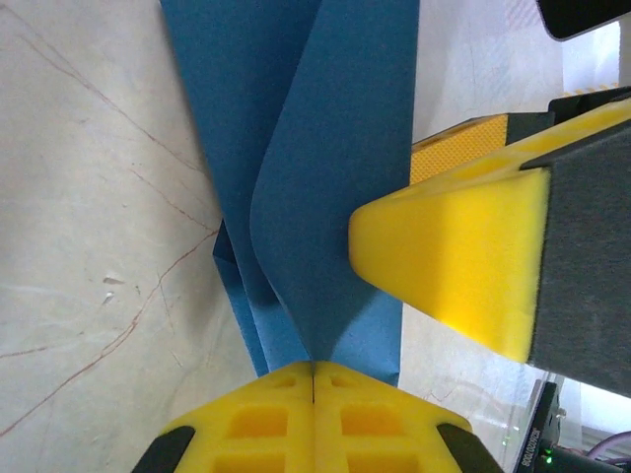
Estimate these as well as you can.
<question>Which of the point at <382, 64> and the point at <97, 152> is at the greater distance from the camera?</question>
<answer>point at <382, 64></answer>
<question>Which of the point at <153, 261> and the point at <531, 433> is at the greater distance from the camera?</question>
<answer>point at <531, 433></answer>
<question>Estimate the distance from the camera to the point at <103, 312>. Answer in meters. Roughly is fine. Leave out the unit.</question>
<answer>0.07</answer>
<question>What's the range from the camera to the point at <63, 17> (meters)? Roughly is fine. Leave out the unit.</question>
<answer>0.07</answer>
<question>the depth at the point at <91, 145> (meters)? Roughly is fine. Leave out the unit.</question>
<answer>0.07</answer>
<question>If you stretched a string from the point at <63, 17> straight to the point at <103, 312>, how long would it be (meters)? Roughly is fine. Leave out the unit.</question>
<answer>0.05</answer>
